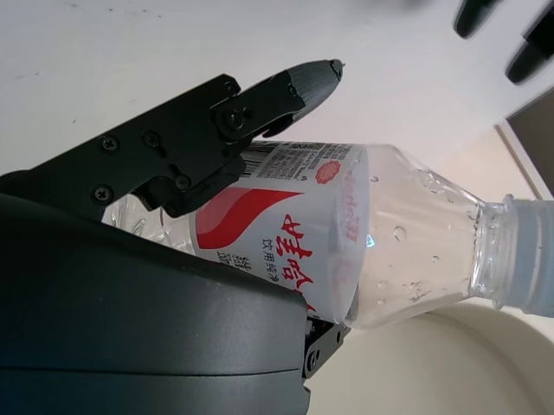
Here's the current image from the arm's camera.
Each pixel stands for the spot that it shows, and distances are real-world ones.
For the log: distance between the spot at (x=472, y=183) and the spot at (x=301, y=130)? approx. 53.7 cm
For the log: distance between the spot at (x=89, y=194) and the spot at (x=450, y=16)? approx. 35.0 cm
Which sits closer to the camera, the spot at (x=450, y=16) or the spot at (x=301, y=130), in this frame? the spot at (x=450, y=16)
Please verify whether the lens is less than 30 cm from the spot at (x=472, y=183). nope
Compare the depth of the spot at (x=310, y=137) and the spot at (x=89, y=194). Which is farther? the spot at (x=310, y=137)
